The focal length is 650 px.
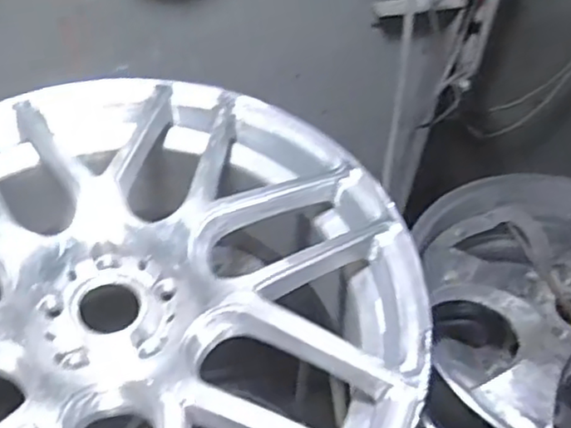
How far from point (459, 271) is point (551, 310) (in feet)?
0.420

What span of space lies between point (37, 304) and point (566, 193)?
815 millimetres

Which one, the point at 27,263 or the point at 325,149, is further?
the point at 325,149

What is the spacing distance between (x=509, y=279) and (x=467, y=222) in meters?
0.151

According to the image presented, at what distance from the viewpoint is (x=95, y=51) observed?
2.620 feet

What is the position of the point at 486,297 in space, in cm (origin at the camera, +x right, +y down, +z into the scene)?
(27.4, 11.4, 93.7)

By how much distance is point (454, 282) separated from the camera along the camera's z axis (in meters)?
0.932

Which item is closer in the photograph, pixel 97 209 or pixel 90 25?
pixel 97 209

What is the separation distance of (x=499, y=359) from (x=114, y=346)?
29.00 inches

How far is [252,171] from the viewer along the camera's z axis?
678mm

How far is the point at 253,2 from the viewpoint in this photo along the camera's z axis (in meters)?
0.804

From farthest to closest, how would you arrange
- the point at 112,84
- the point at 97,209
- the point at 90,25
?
the point at 90,25 > the point at 112,84 > the point at 97,209

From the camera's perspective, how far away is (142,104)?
0.664m

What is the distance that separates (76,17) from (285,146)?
320mm

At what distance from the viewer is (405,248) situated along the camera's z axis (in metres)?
0.567

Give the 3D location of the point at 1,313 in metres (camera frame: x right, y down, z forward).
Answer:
(-0.235, 0.082, 0.515)

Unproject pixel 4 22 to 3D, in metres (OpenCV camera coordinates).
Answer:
(-0.335, -0.229, 0.737)

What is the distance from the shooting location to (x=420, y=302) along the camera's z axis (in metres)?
0.534

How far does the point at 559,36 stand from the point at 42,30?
758mm

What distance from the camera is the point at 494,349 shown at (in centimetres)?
109.9

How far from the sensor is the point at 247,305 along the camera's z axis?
1.720 feet

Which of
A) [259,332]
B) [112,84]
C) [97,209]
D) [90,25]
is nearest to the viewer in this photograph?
[259,332]

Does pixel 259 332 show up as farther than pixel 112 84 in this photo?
No
